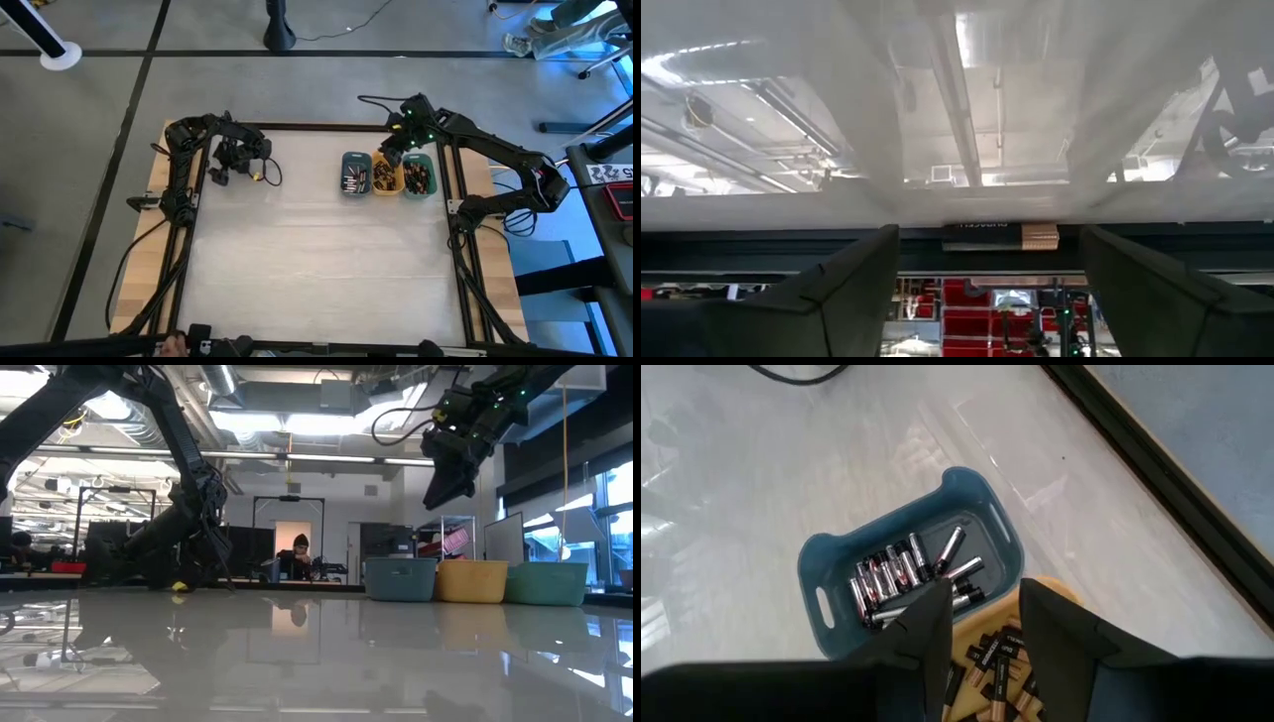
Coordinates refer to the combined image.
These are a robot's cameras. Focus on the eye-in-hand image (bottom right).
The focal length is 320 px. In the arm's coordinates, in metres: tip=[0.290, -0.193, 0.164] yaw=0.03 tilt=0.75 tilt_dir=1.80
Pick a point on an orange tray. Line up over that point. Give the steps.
Orange tray: pixel (999, 663)
Spot straight below the gripper: (1004, 636)
Error right in the picture ≈ -0.005 m
Error up in the picture ≈ -0.019 m
Picture right, in the arm's axes = (cos(yaw), sin(yaw)) = (cos(0.03), sin(0.03)) = (1.000, 0.030)
Picture up, in the arm's axes = (-sin(yaw), cos(yaw)) = (-0.030, 1.000)
Move = error right * picture right + error up * picture up = -0.005 * (1.000, 0.030) + (-0.019) * (-0.030, 1.000) = (-0.004, -0.019) m
Target = tip + move = (0.290, -0.193) + (-0.004, -0.019) = (0.286, -0.212) m
Length of the move = sqrt((-0.004)^2 + (-0.019)^2) = 0.019 m
Lined up already (within 0.02 m)? 0.019 < 0.02, so yes
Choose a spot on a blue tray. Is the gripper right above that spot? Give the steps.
Blue tray: pixel (908, 578)
Spot straight below the gripper: (1004, 636)
Error right in the picture ≈ -0.079 m
Error up in the picture ≈ 0.048 m
Picture right, in the arm's axes = (cos(yaw), sin(yaw)) = (cos(0.03), sin(0.03)) = (1.000, 0.030)
Picture up, in the arm's axes = (-sin(yaw), cos(yaw)) = (-0.030, 1.000)
Move = error right * picture right + error up * picture up = -0.079 * (1.000, 0.030) + 0.048 * (-0.030, 1.000) = (-0.080, 0.046) m
Target = tip + move = (0.290, -0.193) + (-0.080, 0.046) = (0.210, -0.147) m
Length of the move = sqrt((-0.080)^2 + 0.046^2) = 0.092 m
Lined up (within 0.02 m)? 0.092 >= 0.02, so no
